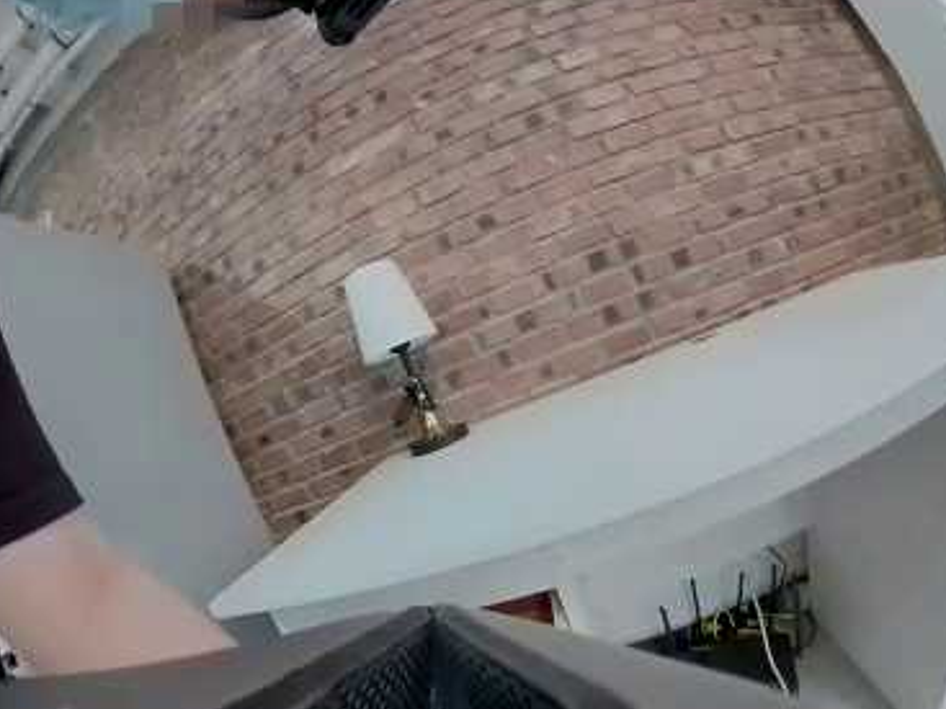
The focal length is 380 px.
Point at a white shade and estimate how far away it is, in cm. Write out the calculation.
Pixel: (390, 320)
Opposite edges: (354, 322), (413, 295)
Span in pixels = √((413 - 354)² + (322 - 295)²) = 65 px
Real span ≈ 12.7 cm
Distance = focal length · real span / span in pixels = 380 · 12.7 / 65 = 74.2 cm
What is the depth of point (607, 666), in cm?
6.5
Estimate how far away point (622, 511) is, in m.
0.247
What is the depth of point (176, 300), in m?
0.933
